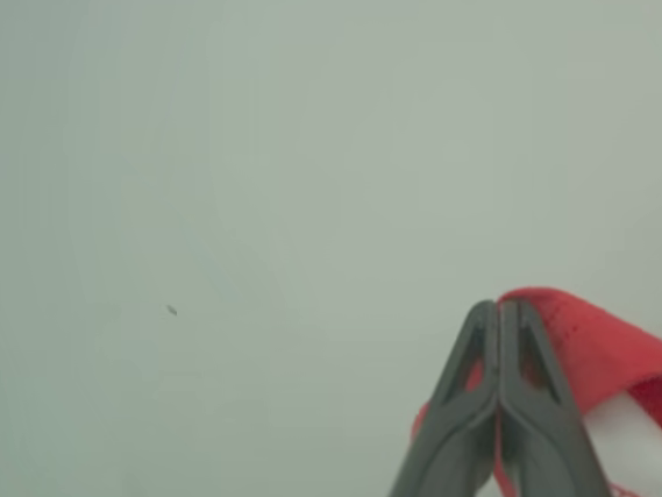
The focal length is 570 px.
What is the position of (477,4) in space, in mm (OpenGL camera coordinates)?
(118, 204, -456)

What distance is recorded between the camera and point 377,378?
1.601 feet

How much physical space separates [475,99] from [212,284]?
0.255m

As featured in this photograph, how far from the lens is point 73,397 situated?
1.408ft

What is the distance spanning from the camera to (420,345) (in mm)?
493

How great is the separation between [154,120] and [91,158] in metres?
0.045

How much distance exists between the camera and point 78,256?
0.415 metres

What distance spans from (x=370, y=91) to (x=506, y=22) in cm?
13.9

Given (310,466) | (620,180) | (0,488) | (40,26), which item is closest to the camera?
(40,26)

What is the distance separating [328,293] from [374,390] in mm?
97

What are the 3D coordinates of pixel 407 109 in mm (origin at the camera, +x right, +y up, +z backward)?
(60, 111, -456)

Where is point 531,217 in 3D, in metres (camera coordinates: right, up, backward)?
(0.182, 0.030, -0.504)

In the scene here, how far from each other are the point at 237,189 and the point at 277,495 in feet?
0.815

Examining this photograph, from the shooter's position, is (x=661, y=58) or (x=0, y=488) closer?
(x=0, y=488)

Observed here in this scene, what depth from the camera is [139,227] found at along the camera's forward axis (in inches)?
16.58

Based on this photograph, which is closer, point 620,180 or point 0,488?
point 0,488

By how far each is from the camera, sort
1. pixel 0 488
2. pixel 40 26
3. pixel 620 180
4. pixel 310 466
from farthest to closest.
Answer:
pixel 620 180
pixel 310 466
pixel 0 488
pixel 40 26

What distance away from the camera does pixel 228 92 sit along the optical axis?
1.381 feet

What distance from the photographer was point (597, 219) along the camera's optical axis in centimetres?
52.7

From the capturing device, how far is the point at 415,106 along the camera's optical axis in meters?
0.457

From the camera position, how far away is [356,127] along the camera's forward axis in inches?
17.63

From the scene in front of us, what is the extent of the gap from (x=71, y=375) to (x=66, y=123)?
0.164 metres

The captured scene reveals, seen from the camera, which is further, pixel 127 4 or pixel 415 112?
pixel 415 112
